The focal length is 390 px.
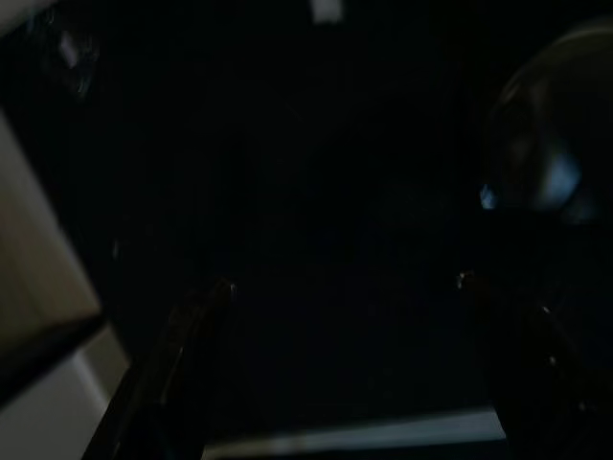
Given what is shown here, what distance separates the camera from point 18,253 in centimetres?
85.1

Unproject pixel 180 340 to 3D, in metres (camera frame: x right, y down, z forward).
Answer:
(-0.026, 0.022, 0.076)

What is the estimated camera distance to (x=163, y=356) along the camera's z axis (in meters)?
0.073

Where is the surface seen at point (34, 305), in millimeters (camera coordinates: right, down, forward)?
(-645, 179, 900)

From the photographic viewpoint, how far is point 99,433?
0.200ft

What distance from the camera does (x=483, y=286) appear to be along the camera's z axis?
9.9 cm

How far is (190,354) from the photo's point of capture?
0.075 meters

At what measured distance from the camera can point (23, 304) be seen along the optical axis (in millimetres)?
890

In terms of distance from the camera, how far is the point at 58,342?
90.9cm

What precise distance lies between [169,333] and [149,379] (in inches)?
0.44

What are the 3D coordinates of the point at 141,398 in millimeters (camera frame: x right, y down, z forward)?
(-28, 28, 65)

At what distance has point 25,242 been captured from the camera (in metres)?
0.837

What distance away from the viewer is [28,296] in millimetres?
890
